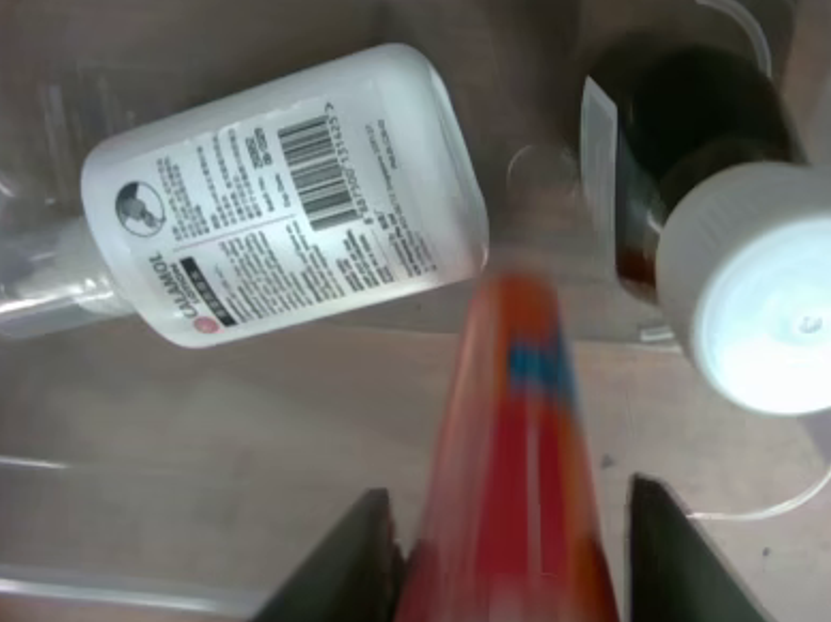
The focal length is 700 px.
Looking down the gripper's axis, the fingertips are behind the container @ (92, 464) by 12.9 centimeters.
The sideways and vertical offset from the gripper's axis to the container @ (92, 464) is 14.5 centimeters to the left and 9.9 centimeters down.
